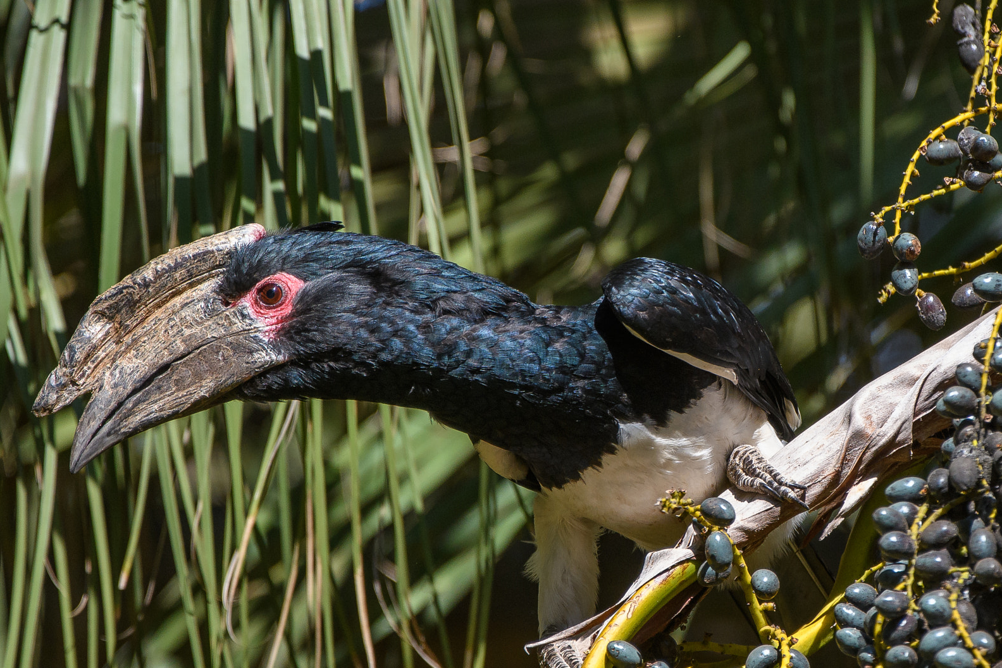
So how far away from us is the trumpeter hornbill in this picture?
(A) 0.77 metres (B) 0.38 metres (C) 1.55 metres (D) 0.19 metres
(A)
